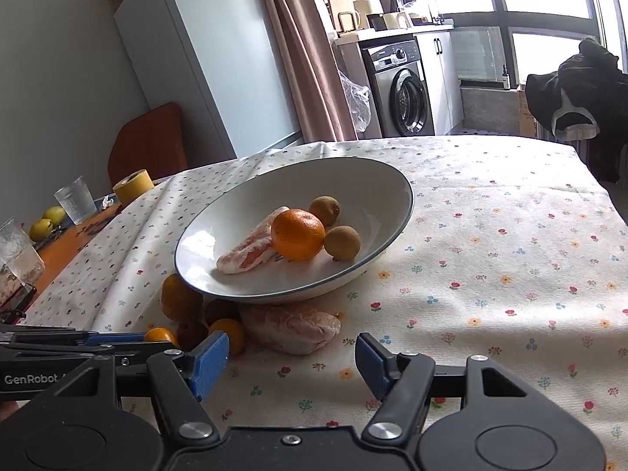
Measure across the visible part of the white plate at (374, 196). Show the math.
Physical size ~ 19.1 cm
Opposite edges: (177, 272), (412, 194)
Apparent size = sqrt((412 - 177)**2 + (272 - 194)**2) = 248 px
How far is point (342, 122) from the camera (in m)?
1.275
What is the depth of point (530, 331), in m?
0.144
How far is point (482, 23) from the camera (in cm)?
167.8
